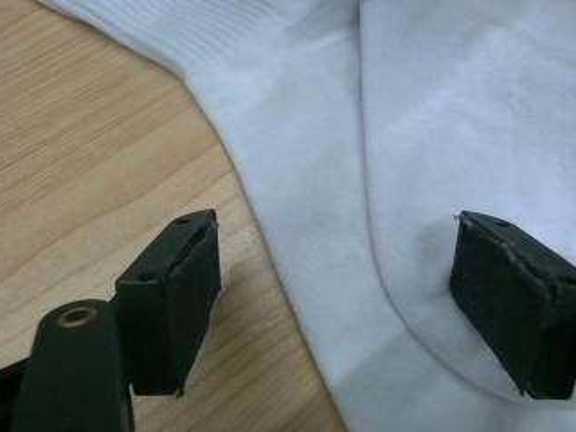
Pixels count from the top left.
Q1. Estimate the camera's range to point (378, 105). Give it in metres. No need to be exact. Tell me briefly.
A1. Point (378, 105) appears at a camera distance of 0.13 m.

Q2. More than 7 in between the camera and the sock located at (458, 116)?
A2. No.

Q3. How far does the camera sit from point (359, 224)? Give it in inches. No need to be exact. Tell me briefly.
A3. The camera is separated from point (359, 224) by 5 in.

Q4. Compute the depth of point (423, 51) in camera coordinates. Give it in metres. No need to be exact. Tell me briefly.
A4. Relative to the camera, point (423, 51) sits at a depth of 0.14 m.

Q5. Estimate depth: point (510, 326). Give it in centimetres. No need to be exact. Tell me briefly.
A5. Along the camera's viewing axis, point (510, 326) is 7 cm out.

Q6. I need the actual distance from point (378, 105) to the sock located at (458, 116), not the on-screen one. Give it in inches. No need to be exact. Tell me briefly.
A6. From point (378, 105) to the sock located at (458, 116) it is 1 in.

